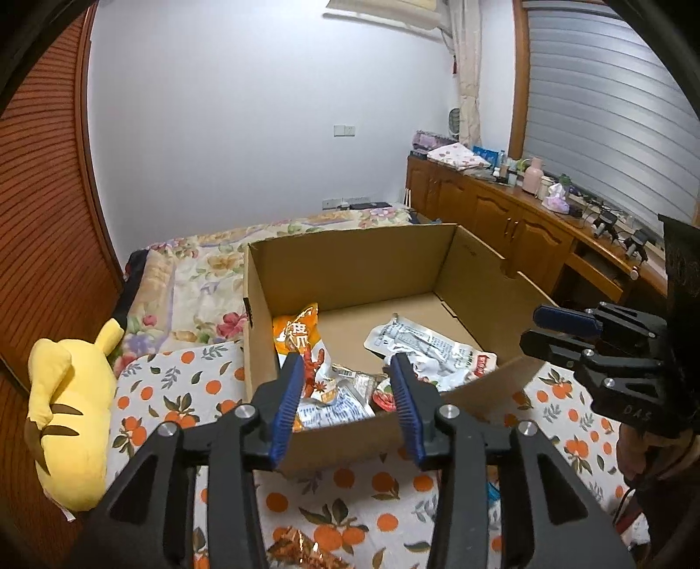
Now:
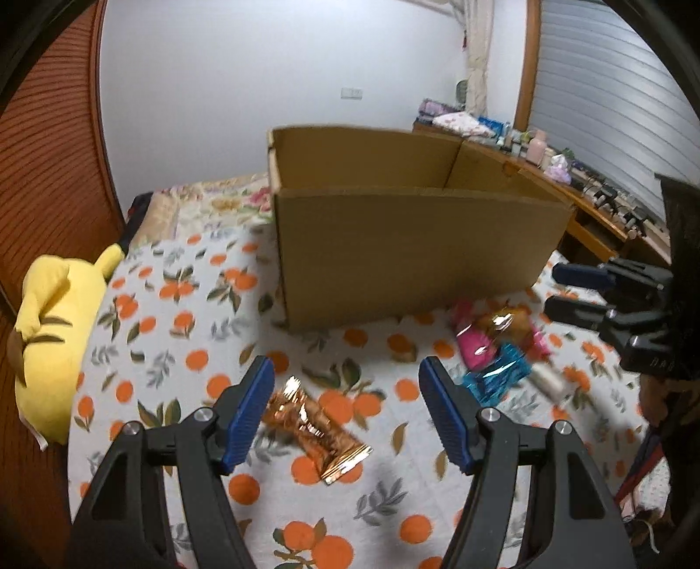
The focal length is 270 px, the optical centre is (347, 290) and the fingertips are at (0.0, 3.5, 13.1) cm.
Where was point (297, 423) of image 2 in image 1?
[297, 558]
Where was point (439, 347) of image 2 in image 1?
[418, 482]
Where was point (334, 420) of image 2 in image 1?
[327, 549]
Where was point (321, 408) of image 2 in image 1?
[315, 543]
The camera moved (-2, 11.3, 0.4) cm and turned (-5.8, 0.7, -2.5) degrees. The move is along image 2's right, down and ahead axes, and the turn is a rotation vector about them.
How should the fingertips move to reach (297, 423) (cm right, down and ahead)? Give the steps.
Match in image 1: (297, 558)
Lens distortion: too large to triangulate
Estimated depth ≈ 14.4 cm
Right of the camera ≈ -3.0 cm
Down from the camera ≈ 7.9 cm
From the fingertips = (right, down, depth) - fingertips = (-3.0, 7.9, 14.4) - (0.0, 3.5, 13.1) = (-3.0, 4.4, 1.3) cm
If I closed now, would that point be between the fingertips? no
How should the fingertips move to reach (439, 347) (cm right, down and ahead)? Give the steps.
Match in image 1: (418, 482)
Lens distortion: too large to triangulate
Estimated depth ≈ 21.5 cm
Right of the camera ≈ 7.7 cm
Down from the camera ≈ 4.8 cm
From the fingertips = (right, down, depth) - fingertips = (7.7, 4.8, 21.5) - (0.0, 3.5, 13.1) = (7.7, 1.3, 8.4) cm
If I closed now, would that point be between the fingertips? no
